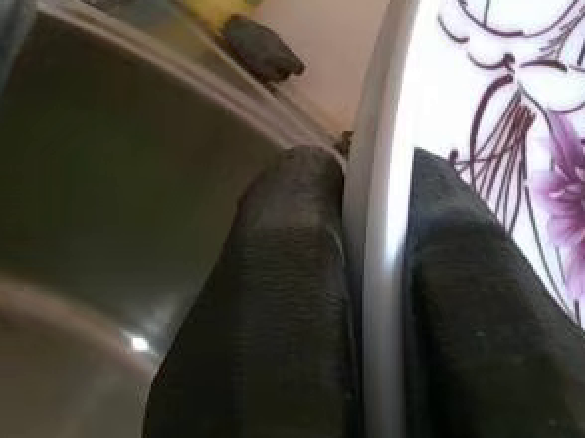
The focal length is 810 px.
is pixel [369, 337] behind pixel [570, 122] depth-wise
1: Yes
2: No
2
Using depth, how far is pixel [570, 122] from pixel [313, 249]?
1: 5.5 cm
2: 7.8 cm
2
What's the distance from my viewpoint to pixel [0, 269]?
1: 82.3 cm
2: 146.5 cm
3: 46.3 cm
3
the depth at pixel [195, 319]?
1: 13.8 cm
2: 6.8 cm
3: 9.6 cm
2
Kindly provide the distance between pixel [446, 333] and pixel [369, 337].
0.9 cm
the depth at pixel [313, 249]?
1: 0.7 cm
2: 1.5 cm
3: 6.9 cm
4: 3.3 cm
3
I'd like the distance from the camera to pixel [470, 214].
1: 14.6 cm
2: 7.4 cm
2
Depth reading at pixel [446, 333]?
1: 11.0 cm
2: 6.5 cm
2
